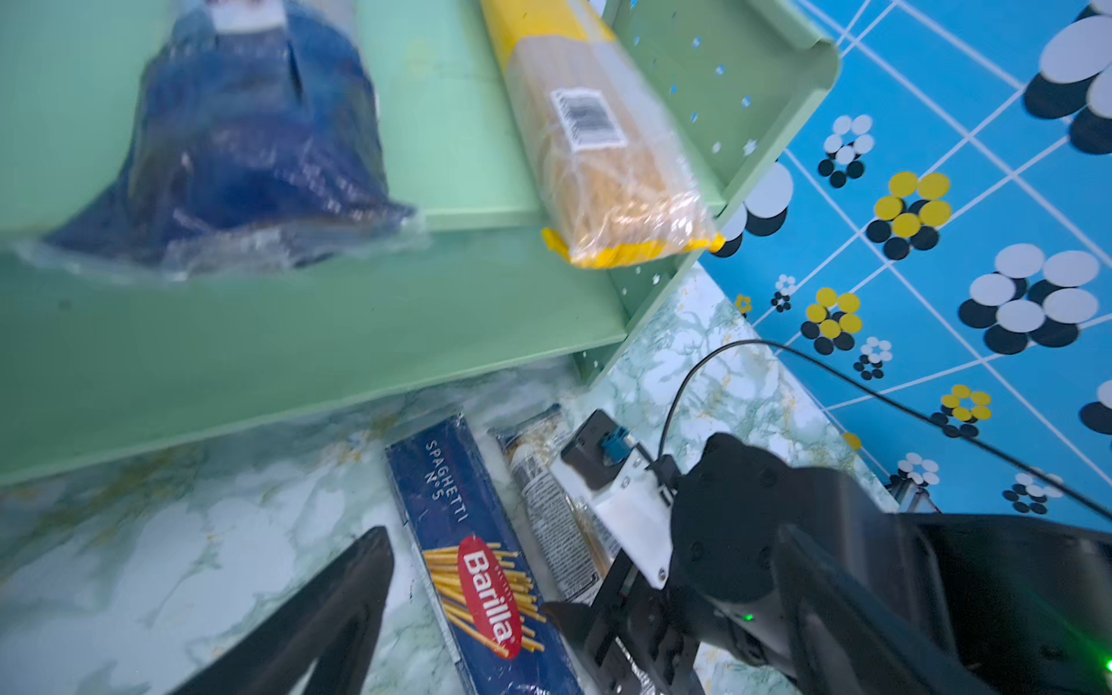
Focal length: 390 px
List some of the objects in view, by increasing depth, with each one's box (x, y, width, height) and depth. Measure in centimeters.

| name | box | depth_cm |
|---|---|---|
| clear plastic pasta package | [17, 0, 409, 280] | 9.9 |
| yellow spaghetti package | [482, 0, 242, 268] | 15.6 |
| blue spaghetti box | [386, 414, 195, 281] | 29.9 |

